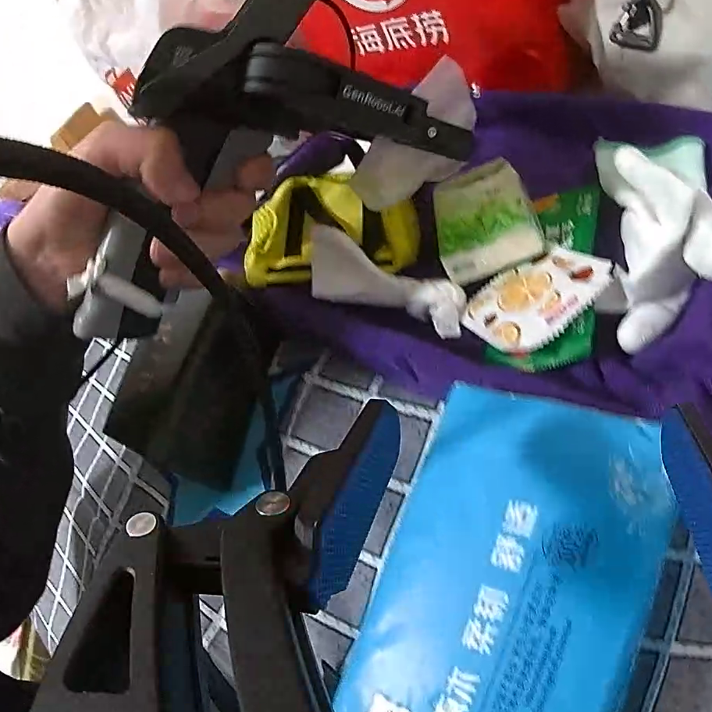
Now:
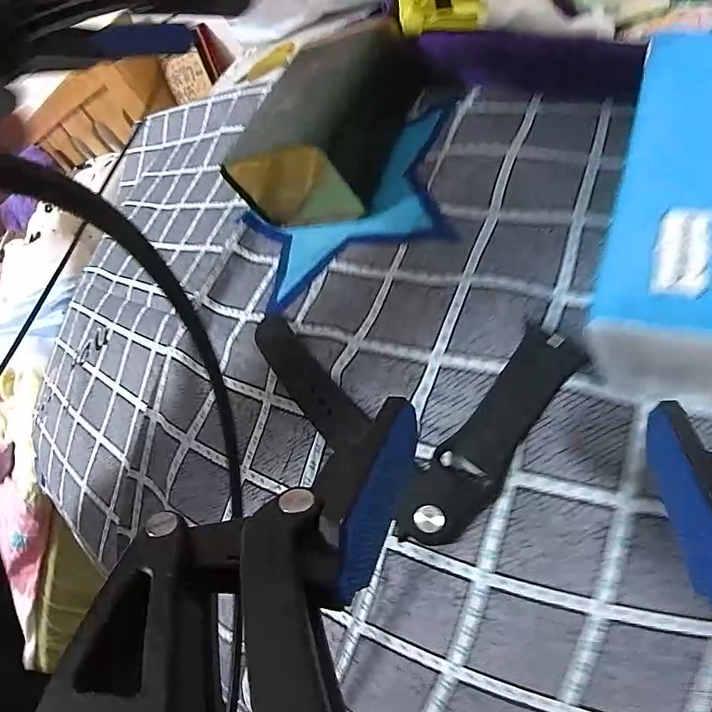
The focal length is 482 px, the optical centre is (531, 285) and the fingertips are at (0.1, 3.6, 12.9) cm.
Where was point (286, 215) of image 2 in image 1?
[167, 464]
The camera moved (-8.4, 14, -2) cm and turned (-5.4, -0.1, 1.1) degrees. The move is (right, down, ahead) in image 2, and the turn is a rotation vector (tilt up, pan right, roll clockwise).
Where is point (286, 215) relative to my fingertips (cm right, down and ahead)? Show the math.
Same point in image 1: (167, 464)
Lens distortion: too large to triangulate
Depth by eye ≈ 25.5 cm
Right of the camera ≈ -14.5 cm
Down from the camera ≈ -4.1 cm
Offset = (right, down, depth) - fingertips = (-14.5, -4.1, 25.5) - (0.1, 3.6, 12.9) = (-14.6, -7.7, 12.6) cm
Would the fingertips close on that exact spot? no
